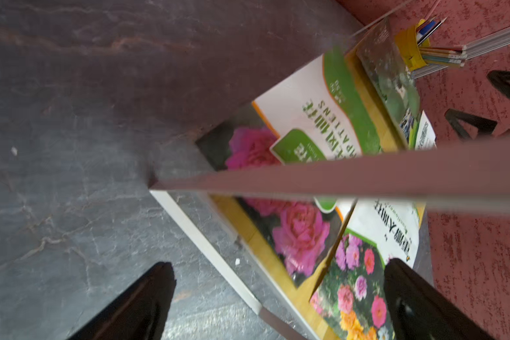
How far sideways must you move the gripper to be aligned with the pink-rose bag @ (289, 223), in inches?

0.3 to the right

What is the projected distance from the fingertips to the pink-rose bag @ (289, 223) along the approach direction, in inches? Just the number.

1.4

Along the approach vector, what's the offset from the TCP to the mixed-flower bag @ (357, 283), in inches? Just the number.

1.5

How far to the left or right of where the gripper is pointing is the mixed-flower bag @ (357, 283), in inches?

2.3 to the right

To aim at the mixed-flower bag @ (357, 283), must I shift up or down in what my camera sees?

down

